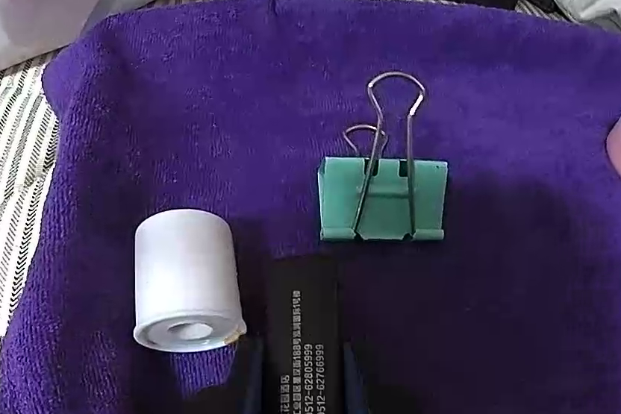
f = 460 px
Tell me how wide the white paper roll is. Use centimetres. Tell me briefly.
My estimate is 2.6 centimeters.
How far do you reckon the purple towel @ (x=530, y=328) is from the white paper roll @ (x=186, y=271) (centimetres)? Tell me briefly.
Roughly 11.0 centimeters in a straight line.
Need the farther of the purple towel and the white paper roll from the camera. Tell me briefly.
the purple towel
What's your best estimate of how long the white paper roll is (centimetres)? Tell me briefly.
About 3.9 centimeters, I think.
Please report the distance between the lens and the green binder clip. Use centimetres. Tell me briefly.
Its depth is about 14.3 centimeters.
